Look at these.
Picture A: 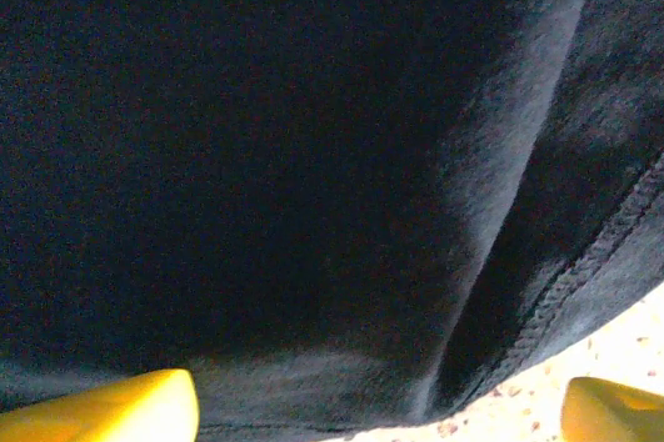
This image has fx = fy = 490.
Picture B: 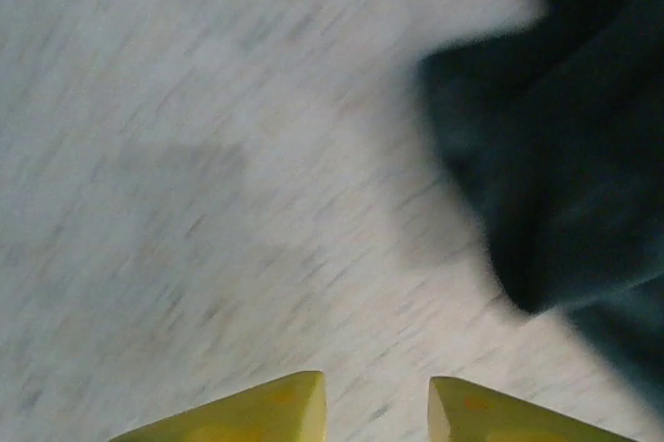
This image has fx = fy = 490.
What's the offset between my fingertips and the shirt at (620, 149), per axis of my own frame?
Right by 0.081 m, up by 0.021 m, forward by 0.089 m
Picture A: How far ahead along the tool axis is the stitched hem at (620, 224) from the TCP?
Approximately 0.021 m
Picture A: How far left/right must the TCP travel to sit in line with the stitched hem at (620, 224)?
Right by 0.049 m
